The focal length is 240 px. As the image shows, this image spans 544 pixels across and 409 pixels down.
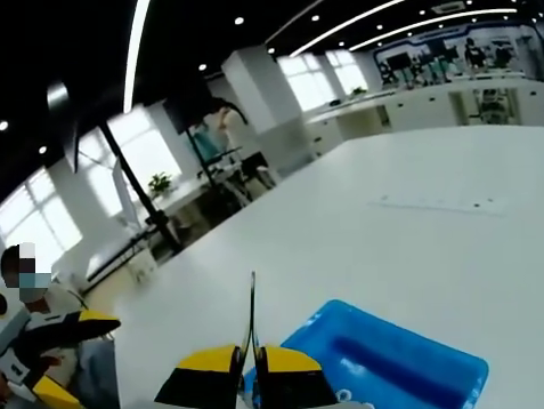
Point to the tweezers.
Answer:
(252, 314)

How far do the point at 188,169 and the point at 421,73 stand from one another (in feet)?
17.276

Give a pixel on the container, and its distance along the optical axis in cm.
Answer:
(398, 375), 15.0 cm

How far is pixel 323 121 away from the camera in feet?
10.068

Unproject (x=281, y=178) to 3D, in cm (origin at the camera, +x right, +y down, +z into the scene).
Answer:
(8.2, -22.8, 213.0)

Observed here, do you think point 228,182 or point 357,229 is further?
point 228,182

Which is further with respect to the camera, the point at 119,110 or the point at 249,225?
the point at 119,110

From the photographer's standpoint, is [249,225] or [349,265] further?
[249,225]

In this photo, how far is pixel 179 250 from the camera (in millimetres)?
886

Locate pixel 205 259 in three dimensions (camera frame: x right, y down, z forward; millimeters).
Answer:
(-163, 136, 566)

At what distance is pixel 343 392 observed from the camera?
0.524ft

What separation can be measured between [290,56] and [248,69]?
2.093 metres

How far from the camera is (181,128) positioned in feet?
5.965

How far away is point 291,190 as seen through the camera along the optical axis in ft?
2.538

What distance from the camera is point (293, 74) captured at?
16.304ft

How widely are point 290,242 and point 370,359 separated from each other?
30.4 cm

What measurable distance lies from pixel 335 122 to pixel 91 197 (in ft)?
13.111

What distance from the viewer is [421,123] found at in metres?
2.045

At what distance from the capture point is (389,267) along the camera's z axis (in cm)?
28.9
